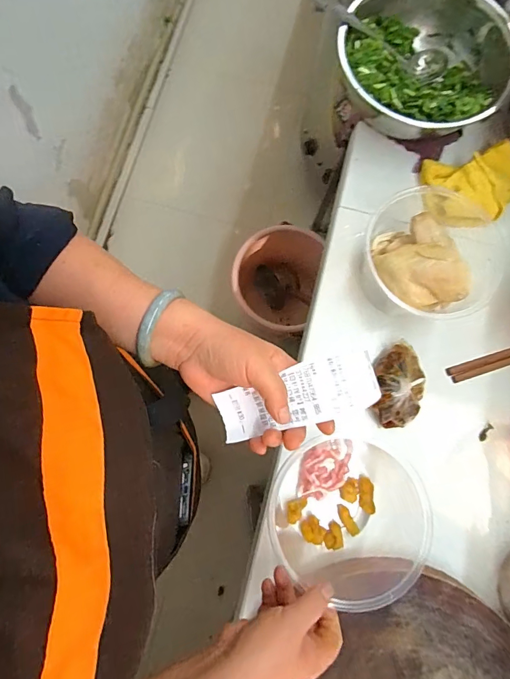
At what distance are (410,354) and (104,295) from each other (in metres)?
0.393

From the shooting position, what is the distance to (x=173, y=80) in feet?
5.119

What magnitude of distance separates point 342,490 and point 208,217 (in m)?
1.198

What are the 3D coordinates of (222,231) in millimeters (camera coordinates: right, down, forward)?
(-122, -415, 1481)

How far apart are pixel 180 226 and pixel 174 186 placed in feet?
0.550

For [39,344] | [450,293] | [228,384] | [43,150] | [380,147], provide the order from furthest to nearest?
[43,150] > [380,147] > [450,293] > [228,384] > [39,344]

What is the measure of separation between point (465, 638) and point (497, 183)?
59.2cm

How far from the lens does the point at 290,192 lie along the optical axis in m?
1.383

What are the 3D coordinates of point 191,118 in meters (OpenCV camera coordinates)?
(-0.261, -0.906, 1.570)

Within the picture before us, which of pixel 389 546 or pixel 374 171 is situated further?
pixel 374 171

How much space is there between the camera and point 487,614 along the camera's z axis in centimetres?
49.1

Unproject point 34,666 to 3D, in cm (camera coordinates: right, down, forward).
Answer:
(-9.3, 13.7, 17.6)

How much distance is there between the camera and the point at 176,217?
149.1 centimetres

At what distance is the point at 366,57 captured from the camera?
0.575 meters

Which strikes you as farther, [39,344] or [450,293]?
[450,293]

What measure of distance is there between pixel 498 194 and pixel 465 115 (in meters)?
0.125

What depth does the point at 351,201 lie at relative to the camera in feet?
2.021

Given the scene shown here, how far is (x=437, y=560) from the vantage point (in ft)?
1.803

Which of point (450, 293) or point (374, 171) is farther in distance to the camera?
point (374, 171)

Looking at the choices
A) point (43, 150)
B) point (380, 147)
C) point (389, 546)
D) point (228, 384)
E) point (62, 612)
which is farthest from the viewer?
point (43, 150)

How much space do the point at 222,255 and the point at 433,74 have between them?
940 mm

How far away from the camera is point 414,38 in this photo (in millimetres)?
638

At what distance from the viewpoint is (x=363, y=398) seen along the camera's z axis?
1.160 ft
